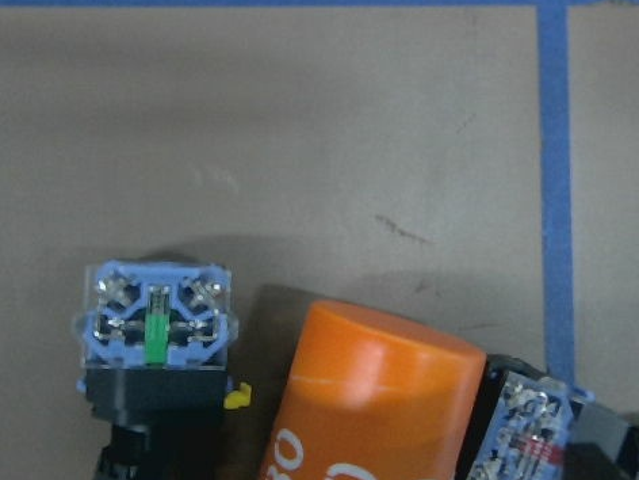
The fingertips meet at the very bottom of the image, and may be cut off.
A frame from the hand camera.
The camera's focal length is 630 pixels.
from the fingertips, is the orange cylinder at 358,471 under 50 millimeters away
Yes.

